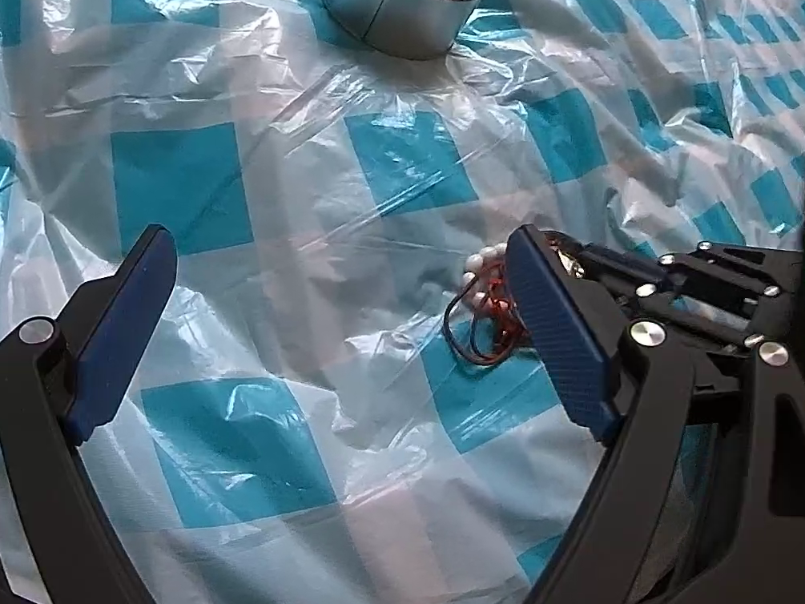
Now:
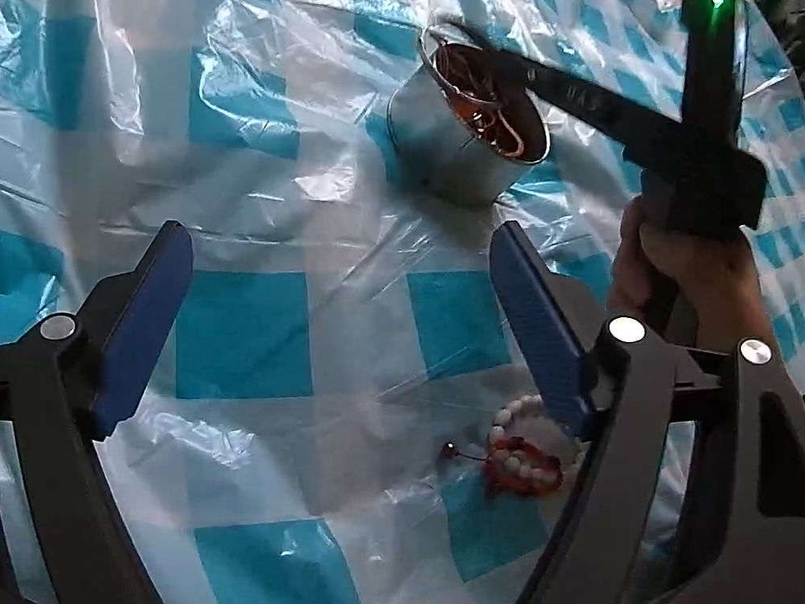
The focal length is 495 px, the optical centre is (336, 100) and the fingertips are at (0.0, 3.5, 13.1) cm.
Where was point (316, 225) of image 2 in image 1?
[240, 77]
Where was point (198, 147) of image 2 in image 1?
[121, 28]
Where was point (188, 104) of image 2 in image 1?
out of view
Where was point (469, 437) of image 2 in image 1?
[438, 283]
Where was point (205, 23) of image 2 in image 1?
out of view
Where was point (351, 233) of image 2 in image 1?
[276, 80]
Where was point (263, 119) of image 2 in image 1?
out of view
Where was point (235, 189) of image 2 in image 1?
[159, 58]
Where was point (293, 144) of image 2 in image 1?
[213, 13]
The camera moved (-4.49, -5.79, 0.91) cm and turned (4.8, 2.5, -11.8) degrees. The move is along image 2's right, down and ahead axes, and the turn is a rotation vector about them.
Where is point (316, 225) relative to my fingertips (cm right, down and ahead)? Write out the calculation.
In image 1: (240, 77)
Lens distortion: small
Corrected for the turn = (240, 77) rotated by (-4.8, -2.5, 11.8) degrees = (220, 97)
Disparity in y = 97 - 225 = -128 px
Pixels from centre = 97 - 100 = -3 px
Depth = (focal length × move down - pixels from centre × move ahead) / disparity = (495 × (-5.79) - (-3) × 0.91) / (-128) = (-2866.05 - (-2.73)) / (-128) = -2863.32 / (-128) = 22.4 cm
Right of the camera = (x - centre x) × depth / focal length = (316 - 336) × 22.4 / 495 = -0.9 cm
Down from the camera = (y - centre y) × depth / focal length = (225 - 100) × 22.4 / 495 = 5.7 cm
Offset = (right, down, depth) - fingertips = (-0.9, 5.7, 22.4) - (0.0, 3.5, 13.1) = (-0.9, 2.2, 9.3) cm
Between the fingers? no
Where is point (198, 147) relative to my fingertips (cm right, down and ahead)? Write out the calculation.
In image 1: (121, 28)
Lens distortion: too large to triangulate
Depth by eye ≈ 21.0 cm
Right of the camera ≈ -6.1 cm
Down from the camera ≈ 2.1 cm
Offset = (right, down, depth) - fingertips = (-6.1, 2.1, 21.0) - (0.0, 3.5, 13.1) = (-6.1, -1.4, 7.9) cm
Between the fingers? no
